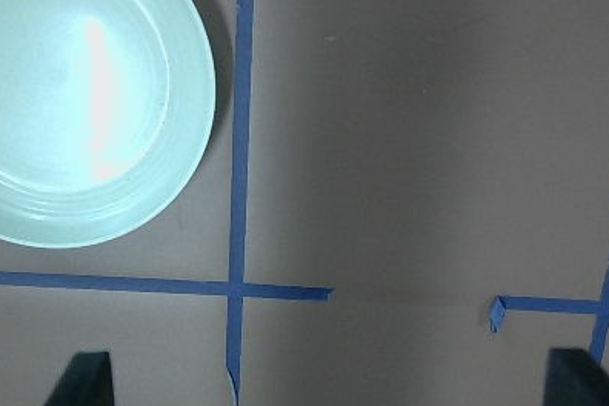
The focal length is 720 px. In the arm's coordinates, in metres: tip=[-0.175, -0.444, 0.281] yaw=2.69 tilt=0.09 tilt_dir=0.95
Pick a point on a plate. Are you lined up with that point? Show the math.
Plate: at (39, 65)
Spot straight below the gripper: (311, 119)
Offset right in the picture ≈ -0.157 m
Offset up in the picture ≈ 0.035 m
Picture right, in the arm's axes = (cos(yaw), sin(yaw)) = (cos(2.69), sin(2.69)) = (-0.900, 0.436)
Picture up, in the arm's axes = (-sin(yaw), cos(yaw)) = (-0.436, -0.900)
Move = offset right × picture right + offset up × picture up = -0.157 × (-0.900, 0.436) + 0.035 × (-0.436, -0.900) = (0.126, -0.100) m
Target = tip + move = (-0.175, -0.444) + (0.126, -0.100) = (-0.049, -0.544) m
Length of the move = √(0.126² + (-0.100)²) = 0.161 m
Lined up (within 0.02 m)? 0.161 ≥ 0.02, so no
